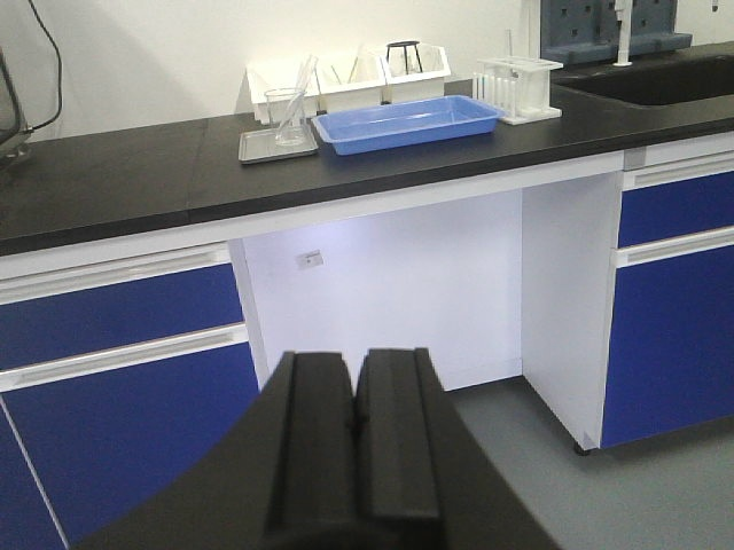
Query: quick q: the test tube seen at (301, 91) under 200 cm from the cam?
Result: yes
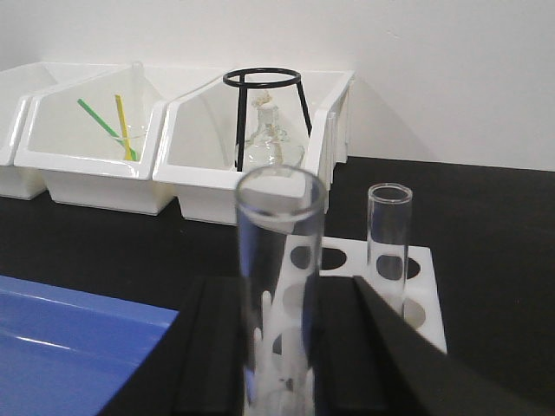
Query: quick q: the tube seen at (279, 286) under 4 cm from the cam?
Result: no
